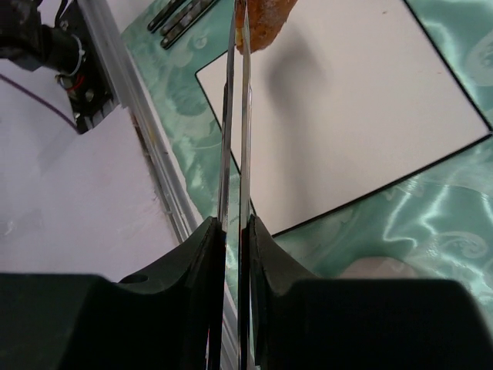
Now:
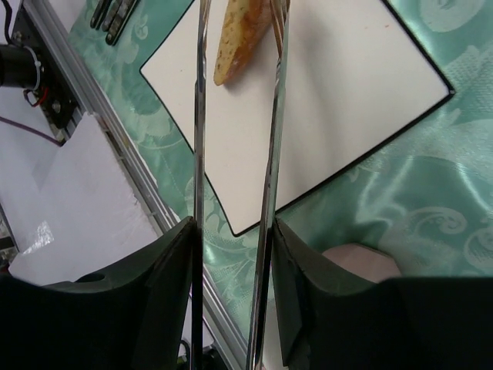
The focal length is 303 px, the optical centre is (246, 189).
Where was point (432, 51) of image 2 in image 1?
[475, 97]
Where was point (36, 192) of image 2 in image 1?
[37, 176]
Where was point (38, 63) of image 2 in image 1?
[82, 52]
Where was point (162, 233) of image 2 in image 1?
[176, 232]
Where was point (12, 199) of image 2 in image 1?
[5, 180]
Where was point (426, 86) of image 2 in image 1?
[467, 126]
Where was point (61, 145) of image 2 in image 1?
[81, 133]
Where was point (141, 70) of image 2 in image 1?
[196, 74]
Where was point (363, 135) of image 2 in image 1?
[405, 160]
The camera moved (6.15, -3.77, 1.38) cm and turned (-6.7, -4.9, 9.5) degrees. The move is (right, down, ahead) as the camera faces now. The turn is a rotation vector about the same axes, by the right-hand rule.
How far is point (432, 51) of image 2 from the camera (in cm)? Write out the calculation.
Same point in image 1: (475, 97)
Lens distortion: small
With the camera's turn undone = (475, 97) rotated by (6.7, 4.9, -9.5) degrees = (508, 4)
Parallax in x = 508 - 432 = 76 px
Pixels from centre = 508 - 246 = 262 px
Depth = (focal length * move right - pixels from centre * move ahead) / parallax = (303 * 6.15 - 262 * 1.38) / 76 = (1863.45 - 361.56) / 76 = 1501.89 / 76 = 19.8 cm
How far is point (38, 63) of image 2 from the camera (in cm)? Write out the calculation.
Same point in image 1: (82, 52)
Lens distortion: small
With the camera's turn undone = (82, 52) rotated by (6.7, 4.9, -9.5) degrees = (83, 42)
Parallax in x = 83 - 38 = 45 px
Pixels from centre = 83 - 246 = -163 px
Depth = (focal length * move right - pixels from centre * move ahead) / parallax = (303 * 6.15 - (-163) * 1.38) / 45 = (1863.45 - (-224.94)) / 45 = 2088.39 / 45 = 46.4 cm
